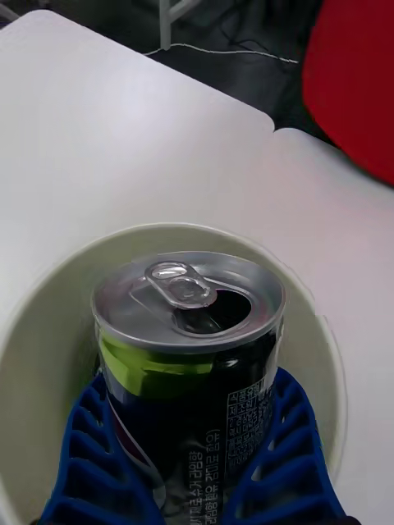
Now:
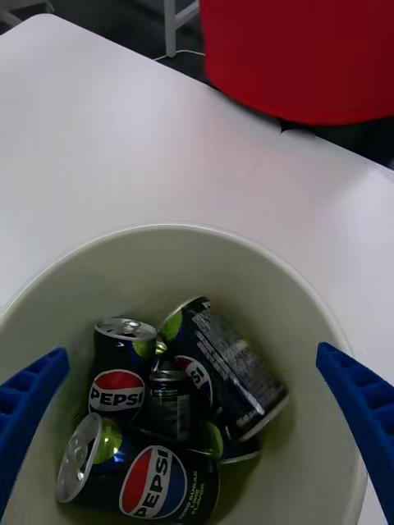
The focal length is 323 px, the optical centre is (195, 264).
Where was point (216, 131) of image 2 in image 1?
[212, 130]
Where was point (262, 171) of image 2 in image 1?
[256, 169]
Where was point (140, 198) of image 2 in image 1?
[139, 195]
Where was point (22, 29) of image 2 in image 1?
[20, 26]
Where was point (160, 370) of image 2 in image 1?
moved
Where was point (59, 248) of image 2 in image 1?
[62, 244]
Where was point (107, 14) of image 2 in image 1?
[101, 6]
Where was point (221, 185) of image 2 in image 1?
[217, 183]
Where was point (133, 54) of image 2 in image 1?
[130, 53]
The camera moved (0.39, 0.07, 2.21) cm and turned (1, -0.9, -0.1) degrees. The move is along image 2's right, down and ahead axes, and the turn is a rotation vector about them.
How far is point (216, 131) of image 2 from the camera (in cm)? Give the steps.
In image 1: (212, 130)
Lens distortion: small
With the camera's turn undone = (212, 130) rotated by (-1, 0.9, 0.1) degrees = (217, 136)
Parallax in y = 136 - 131 = 5 px, too small to triangulate
Depth ≈ 55.6 cm
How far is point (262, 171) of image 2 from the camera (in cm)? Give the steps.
In image 1: (256, 169)
Lens distortion: small
With the camera's turn undone = (256, 169) rotated by (-1, 0.9, 0.1) degrees = (261, 175)
Parallax in y = 175 - 171 = 4 px, too small to triangulate
Depth ≈ 52.1 cm
